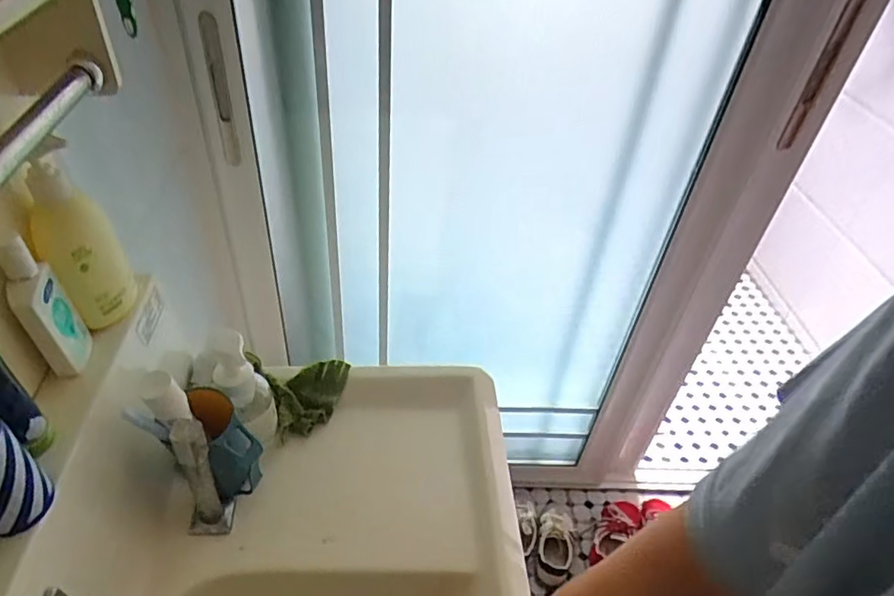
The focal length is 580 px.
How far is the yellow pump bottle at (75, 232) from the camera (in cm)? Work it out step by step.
Edges: (27, 169), (129, 312)
Actual size ≈ 15.9 cm
Size in pixels = √((129 − 27)² + (312 − 169)²) = 176 px
Distance = focal length × actual size ÷ size in pixels = 580 × 15.9 ÷ 176 = 52.4 cm
